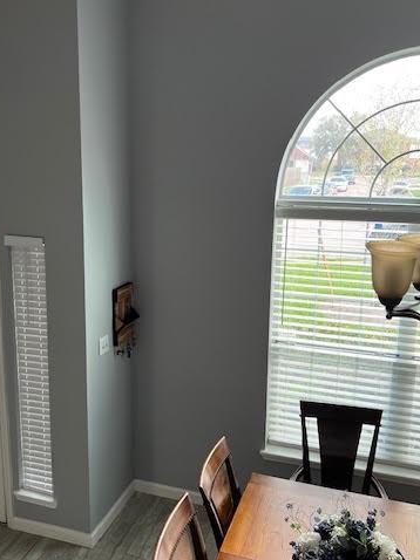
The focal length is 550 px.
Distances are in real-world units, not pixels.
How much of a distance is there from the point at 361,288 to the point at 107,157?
1828 mm

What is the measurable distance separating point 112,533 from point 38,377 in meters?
1.21

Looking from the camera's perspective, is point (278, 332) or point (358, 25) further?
point (278, 332)

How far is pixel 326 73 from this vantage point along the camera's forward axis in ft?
10.8

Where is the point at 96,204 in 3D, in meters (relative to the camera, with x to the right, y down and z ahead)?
(-0.70, -0.47, 3.38)

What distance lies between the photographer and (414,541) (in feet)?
8.23

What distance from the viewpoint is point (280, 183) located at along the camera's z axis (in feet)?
11.7

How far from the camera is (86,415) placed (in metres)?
3.46

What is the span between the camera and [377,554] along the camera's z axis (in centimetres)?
189

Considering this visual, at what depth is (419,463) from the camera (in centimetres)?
359

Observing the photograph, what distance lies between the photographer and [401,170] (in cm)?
334

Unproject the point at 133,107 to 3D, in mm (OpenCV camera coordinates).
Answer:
(-523, -1176, 3708)

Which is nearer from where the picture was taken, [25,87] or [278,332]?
[25,87]

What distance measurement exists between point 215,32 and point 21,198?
62.8 inches

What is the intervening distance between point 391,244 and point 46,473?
2.87m

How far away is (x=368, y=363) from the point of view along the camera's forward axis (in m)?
3.60

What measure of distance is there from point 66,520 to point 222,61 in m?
3.17

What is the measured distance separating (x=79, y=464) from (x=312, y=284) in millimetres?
1922

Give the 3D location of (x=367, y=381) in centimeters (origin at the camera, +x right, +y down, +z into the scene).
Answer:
(103, 67, 362)

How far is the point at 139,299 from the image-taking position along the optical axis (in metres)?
3.95
